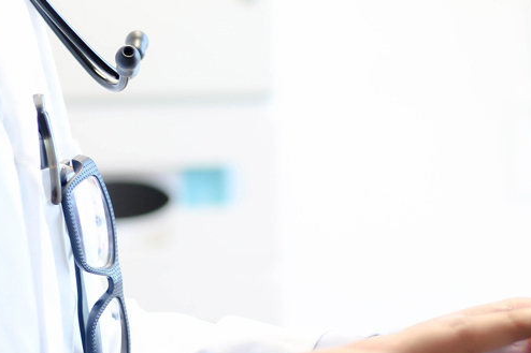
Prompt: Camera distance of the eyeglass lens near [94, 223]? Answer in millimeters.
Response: about 502 mm

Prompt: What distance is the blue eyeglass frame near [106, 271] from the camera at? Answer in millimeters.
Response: about 476 mm

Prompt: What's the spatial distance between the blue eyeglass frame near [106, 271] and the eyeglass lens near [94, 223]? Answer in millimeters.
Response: about 40 mm

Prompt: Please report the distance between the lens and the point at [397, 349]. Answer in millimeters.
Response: about 365 mm

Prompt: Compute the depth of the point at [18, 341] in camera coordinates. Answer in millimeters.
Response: about 417 mm

